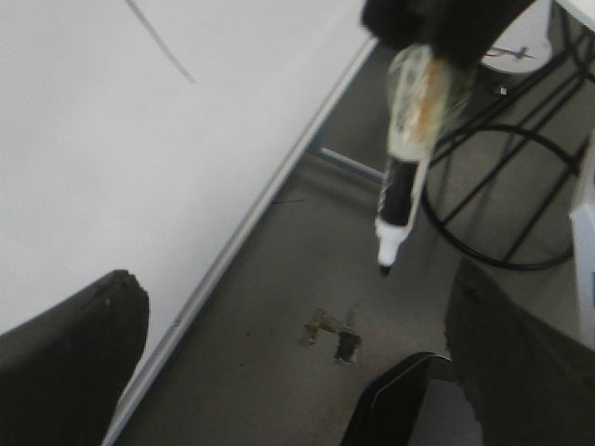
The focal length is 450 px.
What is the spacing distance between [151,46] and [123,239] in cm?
15.1

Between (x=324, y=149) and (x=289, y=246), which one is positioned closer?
(x=289, y=246)

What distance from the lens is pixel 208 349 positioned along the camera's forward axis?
38.65 inches

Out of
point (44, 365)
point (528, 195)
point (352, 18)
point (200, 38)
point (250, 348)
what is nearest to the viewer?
point (44, 365)

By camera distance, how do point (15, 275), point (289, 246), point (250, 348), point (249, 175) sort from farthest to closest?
point (289, 246)
point (250, 348)
point (249, 175)
point (15, 275)

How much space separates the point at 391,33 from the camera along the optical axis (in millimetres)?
138

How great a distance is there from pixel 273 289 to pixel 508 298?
0.985 metres

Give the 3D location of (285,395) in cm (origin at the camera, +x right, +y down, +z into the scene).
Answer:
(-2.5, 39.5, 93.8)

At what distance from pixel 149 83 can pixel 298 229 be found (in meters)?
0.805

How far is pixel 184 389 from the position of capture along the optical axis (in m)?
0.940

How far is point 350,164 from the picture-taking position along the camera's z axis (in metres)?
1.217

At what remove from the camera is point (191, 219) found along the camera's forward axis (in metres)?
0.407

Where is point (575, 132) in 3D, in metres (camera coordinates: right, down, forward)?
(0.791, -0.201, 1.315)

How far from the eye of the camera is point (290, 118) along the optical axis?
501 millimetres

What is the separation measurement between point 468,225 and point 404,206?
107.8 centimetres

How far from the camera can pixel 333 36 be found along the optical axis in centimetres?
55.0

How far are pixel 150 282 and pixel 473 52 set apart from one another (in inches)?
12.63

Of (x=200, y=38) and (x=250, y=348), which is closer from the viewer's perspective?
(x=200, y=38)

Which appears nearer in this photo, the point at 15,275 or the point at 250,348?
the point at 15,275

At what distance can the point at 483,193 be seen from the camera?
121.4 centimetres

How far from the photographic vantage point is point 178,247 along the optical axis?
0.398 metres

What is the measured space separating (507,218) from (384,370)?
51.6 centimetres

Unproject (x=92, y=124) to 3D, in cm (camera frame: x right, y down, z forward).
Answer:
(-14.7, -5.5, 32.8)
